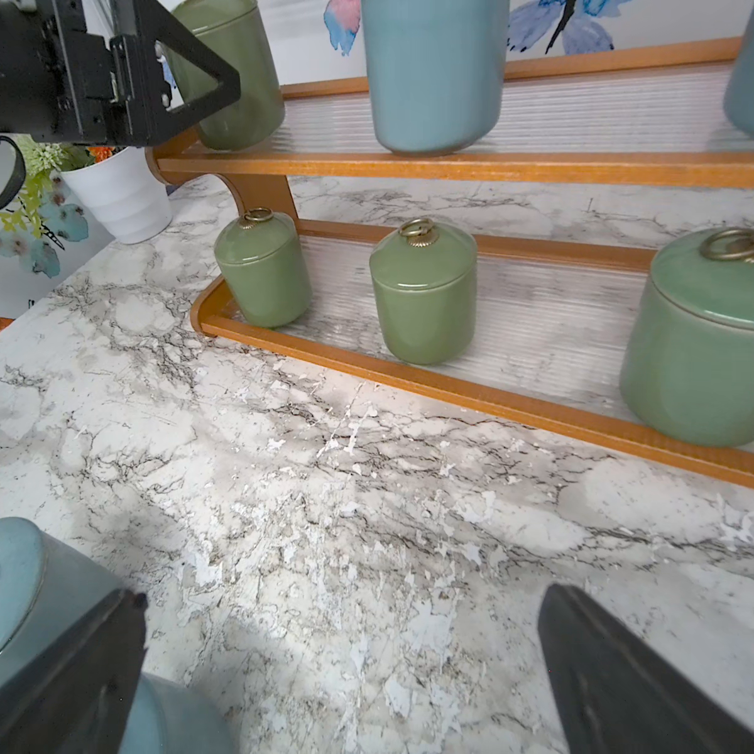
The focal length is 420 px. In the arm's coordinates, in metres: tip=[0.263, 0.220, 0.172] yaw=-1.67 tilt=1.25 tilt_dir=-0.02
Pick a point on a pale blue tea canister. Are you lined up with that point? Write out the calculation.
Pale blue tea canister: pixel (12, 585)
Spot straight below the gripper: (416, 729)
Gap right in the picture ≈ -0.185 m
Gap up in the picture ≈ 0.045 m
Picture right, in the arm's axes = (cos(yaw), sin(yaw)) = (cos(-1.67), sin(-1.67)) = (-0.099, -0.995)
Picture up, in the arm's axes = (-sin(yaw), cos(yaw)) = (0.995, -0.099)
Move = gap right × picture right + gap up × picture up = -0.185 × (-0.099, -0.995) + 0.045 × (0.995, -0.099) = (0.063, 0.180) m
Goal = tip + move = (0.263, 0.220) + (0.063, 0.180) = (0.326, 0.400) m
Distance to move = √(0.063² + 0.180²) = 0.191 m
Lined up (within 0.02 m)? 0.191 ≥ 0.02, so no
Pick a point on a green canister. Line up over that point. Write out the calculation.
Green canister: pixel (750, 302)
Spot straight below the gripper: (416, 729)
Gap right in the picture ≈ 0.173 m
Gap up in the picture ≈ 0.126 m
Picture right, in the arm's axes = (cos(yaw), sin(yaw)) = (cos(-1.67), sin(-1.67)) = (-0.099, -0.995)
Picture up, in the arm's axes = (-sin(yaw), cos(yaw)) = (0.995, -0.099)
Move = gap right × picture right + gap up × picture up = 0.173 × (-0.099, -0.995) + 0.126 × (0.995, -0.099) = (0.108, -0.185) m
Goal = tip + move = (0.263, 0.220) + (0.108, -0.185) = (0.371, 0.035) m
Distance to move = √(0.108² + (-0.185)²) = 0.214 m
Lined up before the move (within 0.02 m)? 0.214 ≥ 0.02, so no
